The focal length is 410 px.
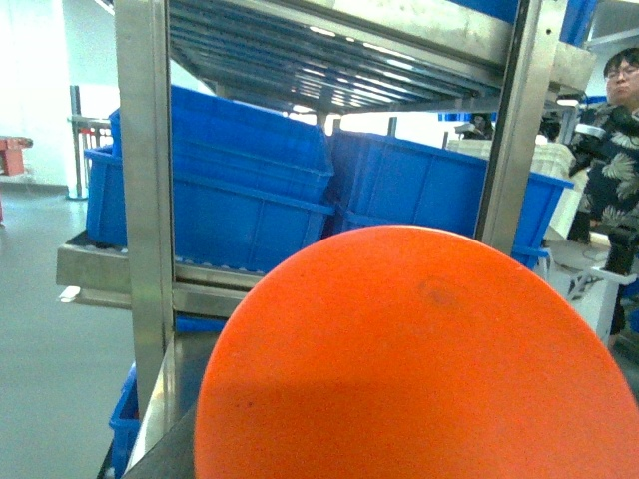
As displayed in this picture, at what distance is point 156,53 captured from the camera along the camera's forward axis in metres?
0.558

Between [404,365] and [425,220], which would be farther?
[425,220]

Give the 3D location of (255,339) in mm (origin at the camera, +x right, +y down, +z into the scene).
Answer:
(-13, 17, 73)

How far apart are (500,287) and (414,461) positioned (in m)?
0.035

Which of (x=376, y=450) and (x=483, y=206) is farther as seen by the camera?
(x=483, y=206)

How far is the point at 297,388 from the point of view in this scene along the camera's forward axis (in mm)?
70

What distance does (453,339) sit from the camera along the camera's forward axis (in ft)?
0.238

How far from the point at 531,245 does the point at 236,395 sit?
0.947 metres

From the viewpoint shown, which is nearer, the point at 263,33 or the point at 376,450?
the point at 376,450

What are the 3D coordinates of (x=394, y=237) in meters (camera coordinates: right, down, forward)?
(0.014, -0.002, 0.081)

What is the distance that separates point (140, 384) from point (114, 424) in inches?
8.56

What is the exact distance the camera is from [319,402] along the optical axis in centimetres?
6.9

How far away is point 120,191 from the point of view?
0.737 m

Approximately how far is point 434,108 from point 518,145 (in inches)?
14.08

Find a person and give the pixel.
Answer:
[615,130]

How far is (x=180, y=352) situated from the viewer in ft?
2.086

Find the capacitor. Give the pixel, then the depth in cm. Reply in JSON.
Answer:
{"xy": [419, 358], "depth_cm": 7.1}

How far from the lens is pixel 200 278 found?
73.3 centimetres

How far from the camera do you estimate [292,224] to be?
82.7 centimetres
